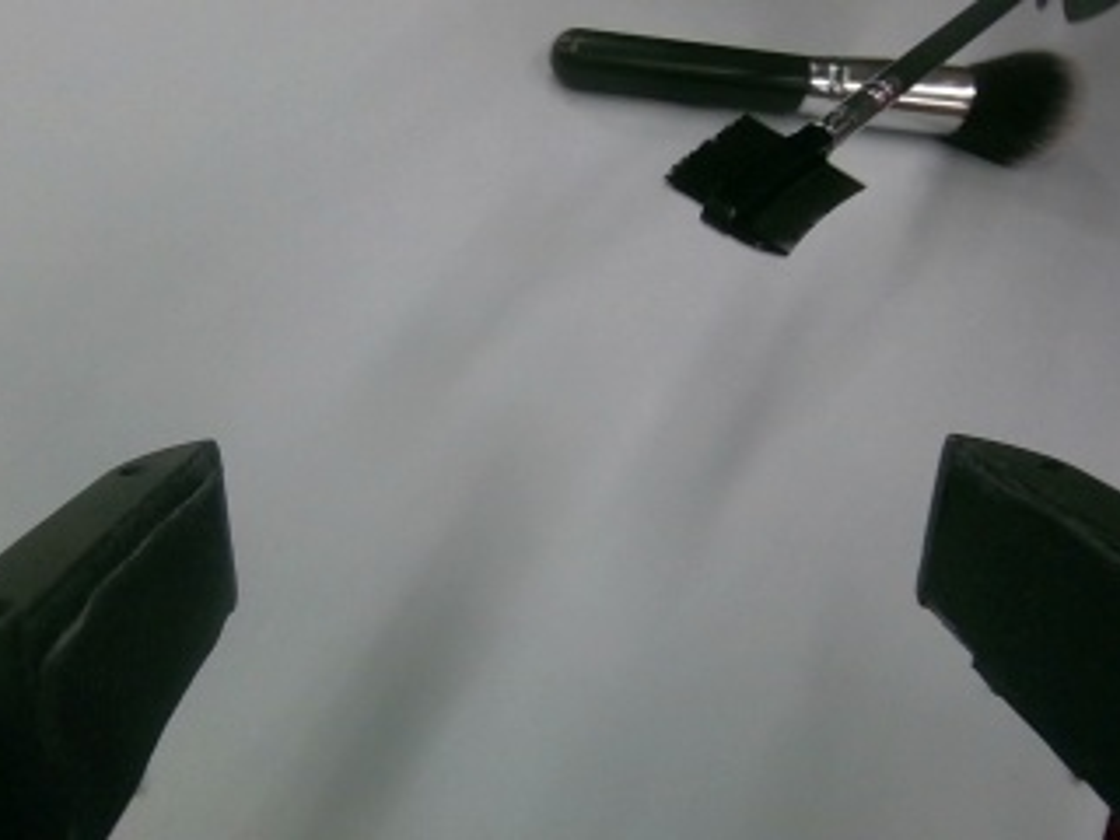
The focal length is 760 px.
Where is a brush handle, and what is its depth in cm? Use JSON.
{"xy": [684, 71], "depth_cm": 22.9}
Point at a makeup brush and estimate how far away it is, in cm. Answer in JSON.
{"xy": [992, 103], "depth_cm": 23.1}
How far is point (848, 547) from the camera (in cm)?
18.1
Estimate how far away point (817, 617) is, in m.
0.173
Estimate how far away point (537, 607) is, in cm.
16.7
